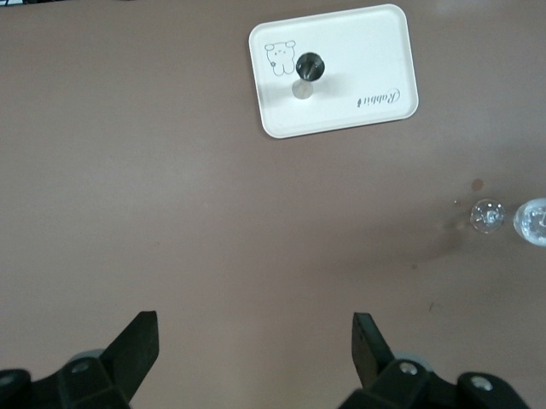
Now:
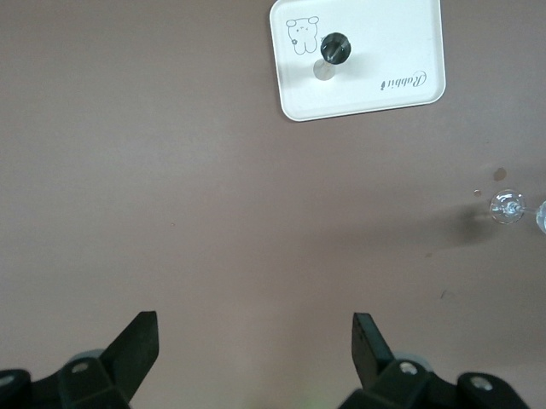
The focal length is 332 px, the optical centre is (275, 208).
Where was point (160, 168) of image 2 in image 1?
[144, 187]
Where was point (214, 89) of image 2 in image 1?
[197, 110]
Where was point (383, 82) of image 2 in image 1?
[359, 99]
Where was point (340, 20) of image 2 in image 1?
[316, 43]
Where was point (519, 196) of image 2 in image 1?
[499, 206]
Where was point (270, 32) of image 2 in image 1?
[249, 56]
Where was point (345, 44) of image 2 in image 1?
[319, 62]
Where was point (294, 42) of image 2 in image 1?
[273, 64]
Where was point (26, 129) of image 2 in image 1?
[10, 152]
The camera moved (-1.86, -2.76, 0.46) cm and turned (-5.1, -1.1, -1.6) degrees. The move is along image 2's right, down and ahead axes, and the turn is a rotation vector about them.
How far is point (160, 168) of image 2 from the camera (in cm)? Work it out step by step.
Match in image 1: (144, 187)
Lens distortion: small
With the camera's turn undone = (144, 187) rotated by (5.1, 1.1, 1.6) degrees = (151, 154)
Shift in y = 154 - 168 = -14 px
Pixels from centre = 154 - 208 = -54 px
Depth = (focal length * move down - pixels from centre * move ahead) / shift = (332 * (-2.76) - (-54) * 0.46) / (-14) = (-916.32 - (-24.84)) / (-14) = -891.48 / (-14) = 63.7 cm
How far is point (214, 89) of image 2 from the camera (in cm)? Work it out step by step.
Match in image 1: (197, 110)
Lens distortion: small
With the camera's turn undone = (197, 110) rotated by (5.1, 1.1, 1.6) degrees = (205, 75)
Shift in y = 75 - 89 = -14 px
Pixels from centre = 75 - 208 = -133 px
Depth = (focal length * move down - pixels from centre * move ahead) / shift = (332 * (-2.76) - (-133) * 0.46) / (-14) = (-916.32 - (-61.18)) / (-14) = -855.14 / (-14) = 61.1 cm
